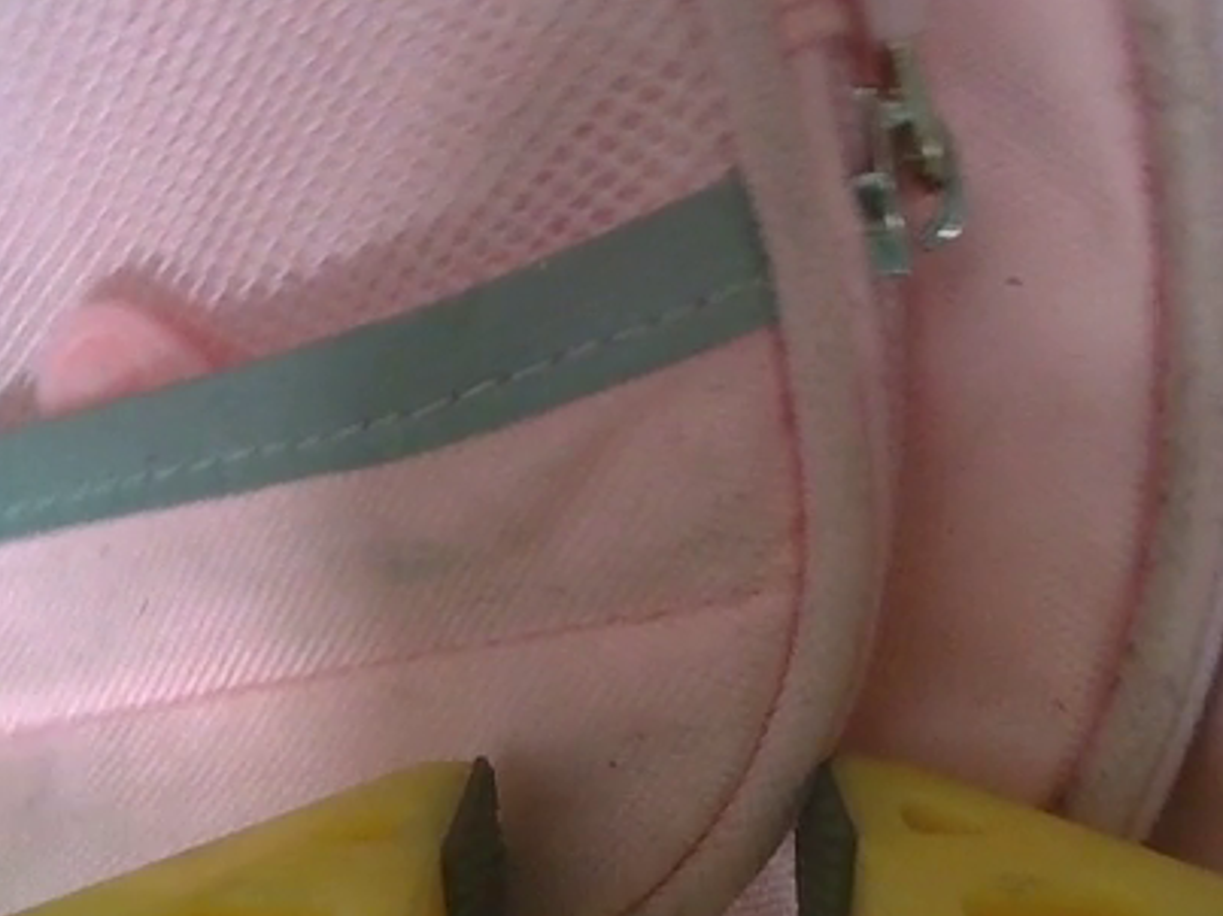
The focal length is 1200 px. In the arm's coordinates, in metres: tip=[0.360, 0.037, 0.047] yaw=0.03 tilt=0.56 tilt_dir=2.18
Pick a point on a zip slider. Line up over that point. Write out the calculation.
Zip slider: at (908, 162)
Spot straight below the gripper: (660, 813)
Gap right in the picture ≈ 0.021 m
Gap up in the picture ≈ 0.051 m
Picture right, in the arm's axes = (cos(yaw), sin(yaw)) = (cos(0.03), sin(0.03)) = (1.000, 0.030)
Picture up, in the arm's axes = (-sin(yaw), cos(yaw)) = (-0.030, 1.000)
Move = gap right · picture right + gap up · picture up = 0.021 · (1.000, 0.030) + 0.051 · (-0.030, 1.000) = (0.019, 0.052) m
Target = tip + move = (0.360, 0.037) + (0.019, 0.052) = (0.379, 0.089) m
Distance to move = √(0.019² + 0.052²) = 0.055 m
Lined up already (within 0.02 m)? 0.055 ≥ 0.02, so no
